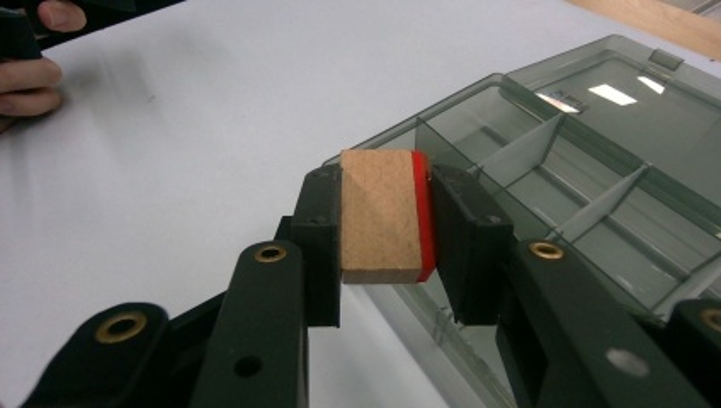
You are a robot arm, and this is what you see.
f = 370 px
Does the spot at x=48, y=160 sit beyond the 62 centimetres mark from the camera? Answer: No.
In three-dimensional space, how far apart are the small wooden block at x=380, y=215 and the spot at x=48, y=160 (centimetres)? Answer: About 29 centimetres.
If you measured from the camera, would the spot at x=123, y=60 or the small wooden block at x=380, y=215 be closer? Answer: The small wooden block at x=380, y=215.
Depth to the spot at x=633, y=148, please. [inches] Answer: About 9 inches.
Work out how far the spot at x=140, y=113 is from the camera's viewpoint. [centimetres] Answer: About 30 centimetres.
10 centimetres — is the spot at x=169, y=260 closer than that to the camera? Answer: No.
